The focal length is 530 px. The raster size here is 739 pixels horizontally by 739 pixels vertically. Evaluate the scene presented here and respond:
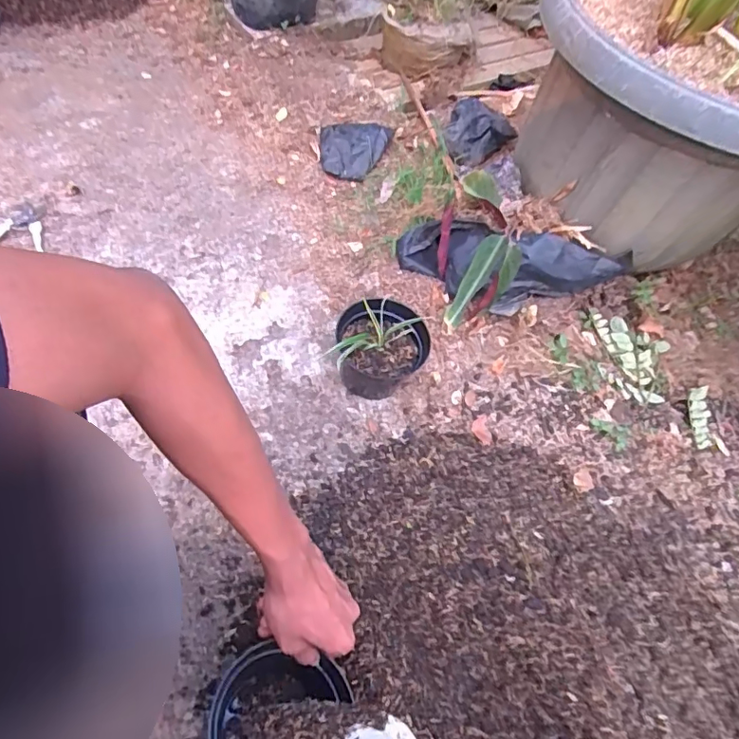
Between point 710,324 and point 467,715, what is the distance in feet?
2.561

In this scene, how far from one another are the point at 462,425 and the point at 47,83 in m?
1.269

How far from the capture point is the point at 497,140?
1079 millimetres

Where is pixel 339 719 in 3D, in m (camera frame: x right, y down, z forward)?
(-0.028, 0.285, 0.448)

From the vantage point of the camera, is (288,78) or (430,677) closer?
(430,677)

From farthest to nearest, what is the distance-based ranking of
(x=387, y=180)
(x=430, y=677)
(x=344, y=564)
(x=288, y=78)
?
(x=288, y=78), (x=387, y=180), (x=344, y=564), (x=430, y=677)

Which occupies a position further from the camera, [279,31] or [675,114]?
[279,31]

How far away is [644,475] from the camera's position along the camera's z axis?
2.579 ft

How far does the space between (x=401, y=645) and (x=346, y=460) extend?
0.247 metres

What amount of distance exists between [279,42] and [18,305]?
1.394 meters

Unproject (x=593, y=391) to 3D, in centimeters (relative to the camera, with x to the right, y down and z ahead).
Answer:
(32.9, 3.0, 83.4)

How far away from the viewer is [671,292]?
98.6 centimetres

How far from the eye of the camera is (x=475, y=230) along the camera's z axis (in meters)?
0.856

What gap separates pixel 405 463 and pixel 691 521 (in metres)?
0.383

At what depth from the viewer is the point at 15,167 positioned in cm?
98.7

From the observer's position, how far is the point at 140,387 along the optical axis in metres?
0.268

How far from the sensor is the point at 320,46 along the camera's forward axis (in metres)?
1.389

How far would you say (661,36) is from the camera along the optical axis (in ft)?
2.584

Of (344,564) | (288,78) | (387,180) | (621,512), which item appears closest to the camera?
(344,564)

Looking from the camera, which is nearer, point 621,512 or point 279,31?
point 621,512

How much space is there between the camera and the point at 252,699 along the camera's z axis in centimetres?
55.6

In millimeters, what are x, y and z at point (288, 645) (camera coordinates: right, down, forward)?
(-72, 237, 465)

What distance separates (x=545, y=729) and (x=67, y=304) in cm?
50.6
